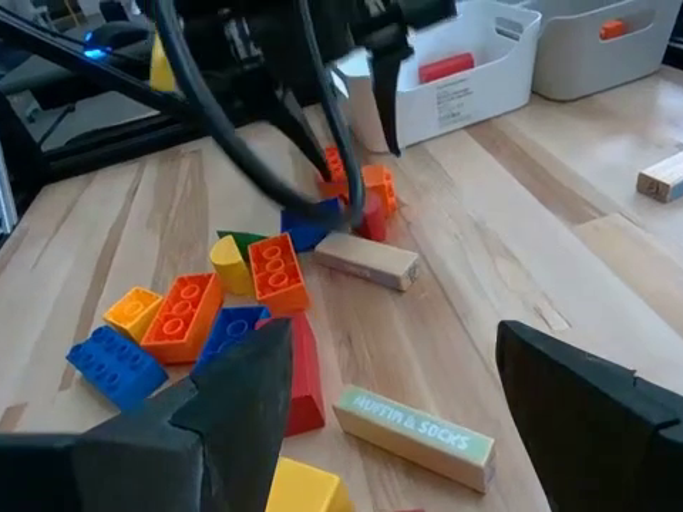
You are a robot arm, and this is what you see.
1. with the yellow brick at pixel column 128, row 317 as reference, is the red block at pixel column 306, row 404 up or down in the image
(A) down (B) up
A
2. Which direction in the image should the yellow brick at pixel column 128, row 317 move to be in line with the gripper? Select right or left.
(A) right (B) left
A
3. Toward the blue brick at pixel column 115, row 364, how far does the red block at pixel column 306, row 404 need to go in each camera direction: left/right, up/down, forward/back?
(A) 0.121 m right, then 0.008 m up, then 0.051 m forward (B) 0.121 m left, then 0.008 m up, then 0.051 m forward
B
